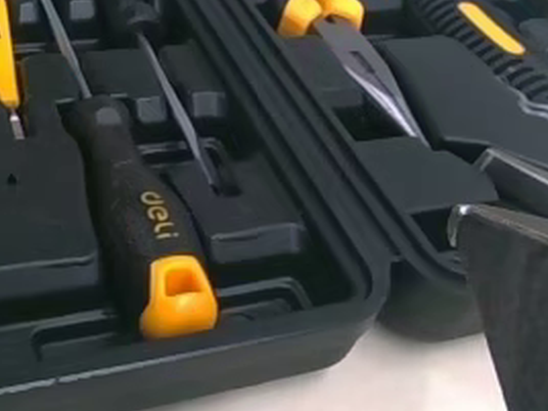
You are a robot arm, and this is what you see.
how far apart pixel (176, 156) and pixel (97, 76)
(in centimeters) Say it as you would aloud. four centimetres
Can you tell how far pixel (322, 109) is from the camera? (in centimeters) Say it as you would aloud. twenty-five centimetres
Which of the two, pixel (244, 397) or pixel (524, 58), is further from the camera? pixel (524, 58)
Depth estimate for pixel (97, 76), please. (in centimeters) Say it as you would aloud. twenty-five centimetres
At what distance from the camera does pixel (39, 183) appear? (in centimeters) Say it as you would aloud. twenty-two centimetres
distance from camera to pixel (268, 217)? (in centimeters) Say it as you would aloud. twenty-three centimetres
